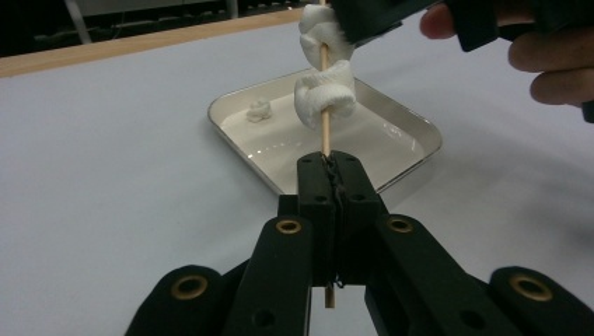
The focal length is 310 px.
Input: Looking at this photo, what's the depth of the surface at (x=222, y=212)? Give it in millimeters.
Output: That's 199 millimeters.
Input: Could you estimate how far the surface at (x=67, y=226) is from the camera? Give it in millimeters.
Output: 183 millimeters from the camera.
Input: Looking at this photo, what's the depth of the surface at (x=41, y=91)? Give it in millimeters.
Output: 279 millimeters or so.
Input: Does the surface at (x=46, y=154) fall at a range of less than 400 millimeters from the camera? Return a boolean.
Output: true
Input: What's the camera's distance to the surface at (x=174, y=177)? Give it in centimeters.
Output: Its depth is about 21.7 centimeters.
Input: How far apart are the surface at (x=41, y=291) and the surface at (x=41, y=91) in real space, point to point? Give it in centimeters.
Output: Best guess: 21.1 centimeters.
